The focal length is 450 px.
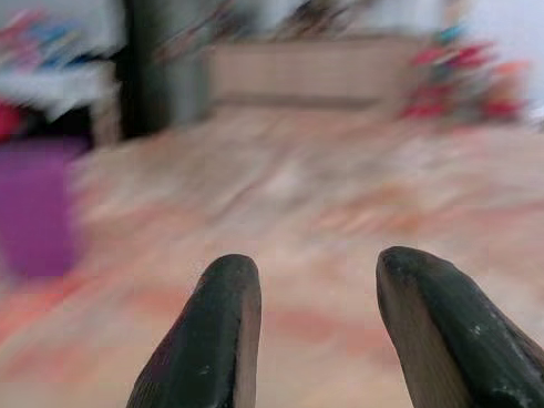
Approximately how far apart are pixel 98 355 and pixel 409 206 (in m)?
0.29

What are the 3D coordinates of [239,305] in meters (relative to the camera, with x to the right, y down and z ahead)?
(-0.005, 0.017, 0.074)

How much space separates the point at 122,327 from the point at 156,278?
50mm

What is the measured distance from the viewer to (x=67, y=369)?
20.6 centimetres

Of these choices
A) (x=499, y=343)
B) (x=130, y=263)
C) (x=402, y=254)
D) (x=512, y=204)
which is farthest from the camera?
(x=512, y=204)

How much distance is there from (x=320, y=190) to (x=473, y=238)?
0.521 feet

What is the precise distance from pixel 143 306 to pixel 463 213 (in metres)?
0.29

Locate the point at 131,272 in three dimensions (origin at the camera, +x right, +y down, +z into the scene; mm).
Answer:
(-92, 45, 291)

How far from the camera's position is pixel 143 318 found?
0.801 ft

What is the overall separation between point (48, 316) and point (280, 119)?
27.06 inches

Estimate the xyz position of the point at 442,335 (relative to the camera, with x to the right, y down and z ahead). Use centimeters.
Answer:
(2.6, 2.0, 6.6)

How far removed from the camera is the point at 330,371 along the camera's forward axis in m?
0.20

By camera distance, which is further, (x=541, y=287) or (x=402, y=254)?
(x=541, y=287)

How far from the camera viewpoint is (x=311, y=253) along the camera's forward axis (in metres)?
0.32

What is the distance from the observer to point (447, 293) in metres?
0.07

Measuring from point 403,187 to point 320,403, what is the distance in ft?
1.08

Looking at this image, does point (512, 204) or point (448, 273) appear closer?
point (448, 273)

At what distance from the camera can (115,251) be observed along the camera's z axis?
1.051ft

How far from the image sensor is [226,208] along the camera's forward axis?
0.40 m

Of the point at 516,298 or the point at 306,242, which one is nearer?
the point at 516,298

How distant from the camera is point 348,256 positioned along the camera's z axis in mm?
311

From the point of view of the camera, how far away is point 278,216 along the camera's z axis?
0.38 m

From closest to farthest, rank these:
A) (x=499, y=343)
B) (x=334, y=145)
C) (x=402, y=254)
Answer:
(x=499, y=343), (x=402, y=254), (x=334, y=145)
